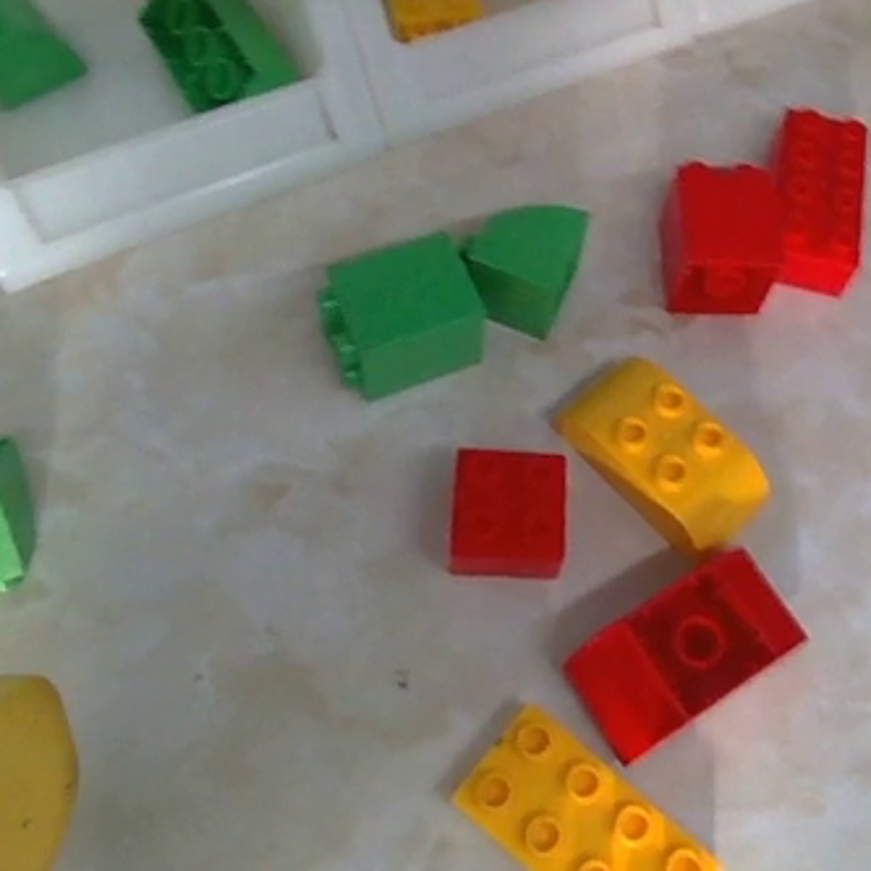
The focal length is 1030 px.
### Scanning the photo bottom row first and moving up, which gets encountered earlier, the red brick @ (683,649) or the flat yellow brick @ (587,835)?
the flat yellow brick

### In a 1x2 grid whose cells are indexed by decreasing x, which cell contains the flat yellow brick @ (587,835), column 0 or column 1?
column 0

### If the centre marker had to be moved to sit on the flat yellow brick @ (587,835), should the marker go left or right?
right

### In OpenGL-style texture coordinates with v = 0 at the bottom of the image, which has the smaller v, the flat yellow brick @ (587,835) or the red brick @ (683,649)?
the flat yellow brick

